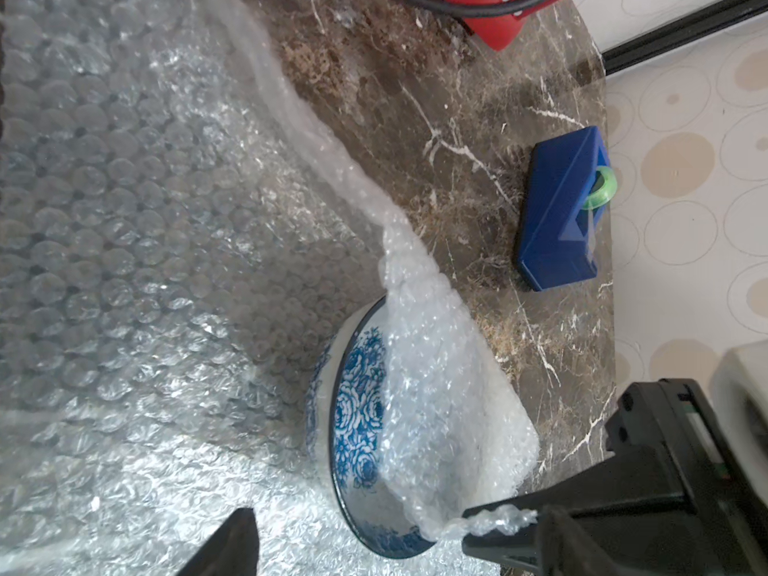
Question: Which is more near to the fingers, the blue-floral bowl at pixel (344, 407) or the bubble wrap at pixel (195, 237)?
Answer: blue-floral bowl

